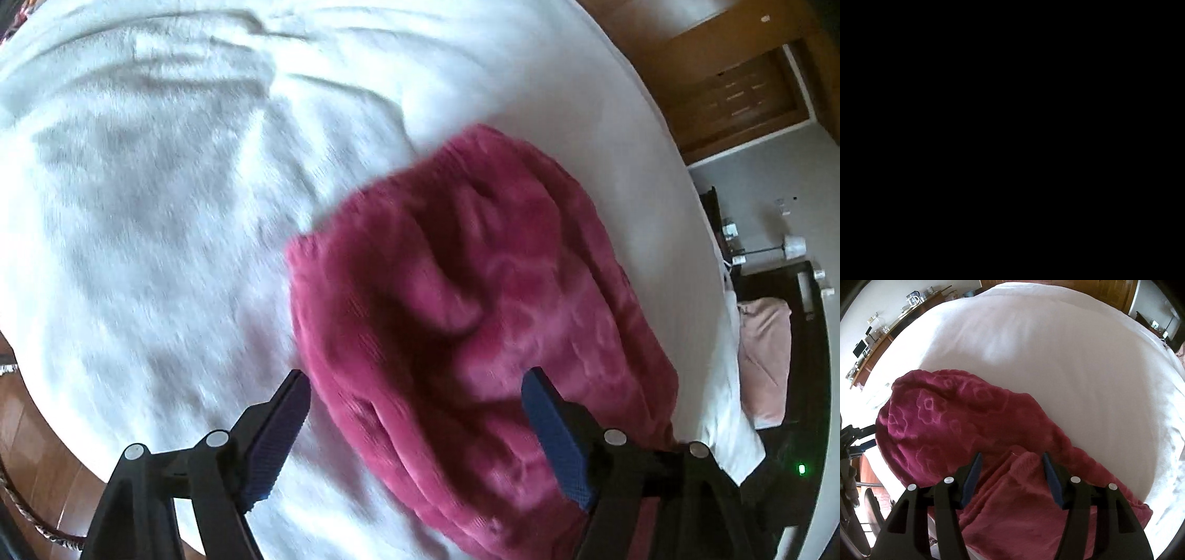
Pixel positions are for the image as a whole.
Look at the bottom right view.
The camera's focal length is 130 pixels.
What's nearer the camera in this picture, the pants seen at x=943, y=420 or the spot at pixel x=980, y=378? the pants seen at x=943, y=420
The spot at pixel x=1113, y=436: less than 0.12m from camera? no
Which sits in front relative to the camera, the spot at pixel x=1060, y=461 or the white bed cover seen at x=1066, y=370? the spot at pixel x=1060, y=461
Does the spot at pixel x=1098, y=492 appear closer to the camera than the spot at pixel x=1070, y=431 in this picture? yes
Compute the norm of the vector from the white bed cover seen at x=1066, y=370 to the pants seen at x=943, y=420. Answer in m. about 0.224m
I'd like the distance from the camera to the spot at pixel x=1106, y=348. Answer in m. about 0.196m
